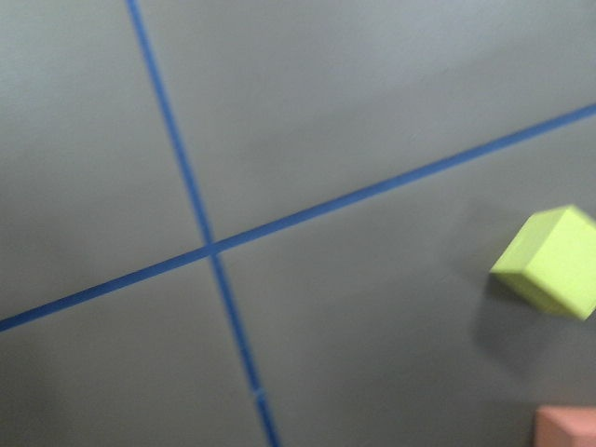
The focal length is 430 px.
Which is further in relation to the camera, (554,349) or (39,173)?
(39,173)

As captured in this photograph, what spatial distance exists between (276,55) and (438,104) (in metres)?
0.16

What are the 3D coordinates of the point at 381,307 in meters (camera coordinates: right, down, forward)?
(0.074, 0.073, 0.387)

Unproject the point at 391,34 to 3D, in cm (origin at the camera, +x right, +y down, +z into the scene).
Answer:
(8.9, -18.2, 41.2)

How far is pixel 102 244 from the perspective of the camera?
0.40m

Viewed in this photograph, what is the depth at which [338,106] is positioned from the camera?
406 millimetres

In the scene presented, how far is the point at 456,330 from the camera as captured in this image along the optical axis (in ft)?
1.26

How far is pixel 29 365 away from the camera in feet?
1.28

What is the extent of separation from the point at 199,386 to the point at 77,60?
328 mm

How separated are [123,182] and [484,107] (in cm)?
34.3

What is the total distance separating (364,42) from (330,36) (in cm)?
3.3

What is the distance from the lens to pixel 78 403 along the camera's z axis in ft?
1.26

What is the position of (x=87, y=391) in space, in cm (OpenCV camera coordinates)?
(-18.9, 14.8, 38.6)

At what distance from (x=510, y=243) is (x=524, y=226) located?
0.063 ft

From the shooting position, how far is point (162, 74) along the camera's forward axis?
1.358 feet

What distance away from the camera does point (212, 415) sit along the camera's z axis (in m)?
0.38

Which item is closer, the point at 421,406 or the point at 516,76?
the point at 421,406

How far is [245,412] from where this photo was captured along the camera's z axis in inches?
15.00

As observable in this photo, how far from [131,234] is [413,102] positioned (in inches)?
11.37

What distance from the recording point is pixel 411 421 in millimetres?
377
